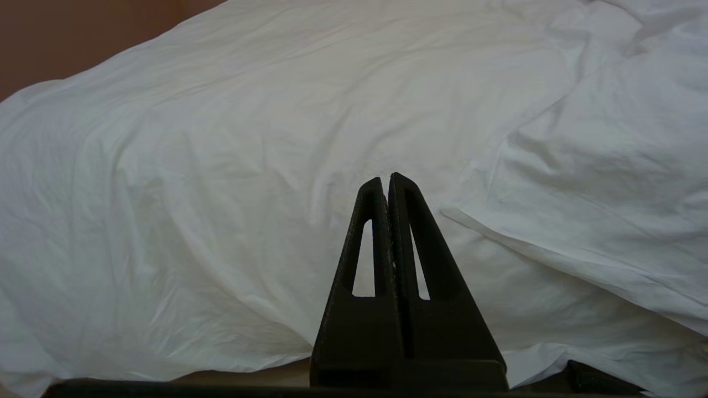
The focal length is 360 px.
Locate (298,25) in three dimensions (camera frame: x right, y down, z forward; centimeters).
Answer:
(-13.5, -43.2, 86.8)

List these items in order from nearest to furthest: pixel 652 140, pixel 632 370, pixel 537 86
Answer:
pixel 652 140, pixel 537 86, pixel 632 370

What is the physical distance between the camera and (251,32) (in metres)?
0.88

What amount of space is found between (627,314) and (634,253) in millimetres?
89

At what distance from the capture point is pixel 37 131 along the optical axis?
548mm

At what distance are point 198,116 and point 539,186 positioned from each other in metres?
0.45

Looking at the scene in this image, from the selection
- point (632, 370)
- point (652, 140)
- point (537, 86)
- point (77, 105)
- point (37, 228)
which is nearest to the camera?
point (652, 140)

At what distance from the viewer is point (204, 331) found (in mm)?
578

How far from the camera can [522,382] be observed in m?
0.52

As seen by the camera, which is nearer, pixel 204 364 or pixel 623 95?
pixel 623 95

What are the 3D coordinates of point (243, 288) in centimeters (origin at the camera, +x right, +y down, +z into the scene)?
(-14.7, 11.1, 47.7)

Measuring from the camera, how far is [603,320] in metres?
0.46

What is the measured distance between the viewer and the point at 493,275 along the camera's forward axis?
43.8 cm

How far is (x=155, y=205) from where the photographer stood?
1.610 ft

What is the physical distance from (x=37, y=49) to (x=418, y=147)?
1811 mm

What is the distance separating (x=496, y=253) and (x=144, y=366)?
579 millimetres

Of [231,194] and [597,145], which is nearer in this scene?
[597,145]

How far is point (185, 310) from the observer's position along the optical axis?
1.838 feet

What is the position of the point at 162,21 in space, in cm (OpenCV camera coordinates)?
(-121.4, -115.3, 226.0)

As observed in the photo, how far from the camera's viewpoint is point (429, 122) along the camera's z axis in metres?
0.45

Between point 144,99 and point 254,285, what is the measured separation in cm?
34.0

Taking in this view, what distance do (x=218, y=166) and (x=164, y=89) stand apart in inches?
8.77

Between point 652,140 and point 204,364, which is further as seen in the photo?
point 204,364
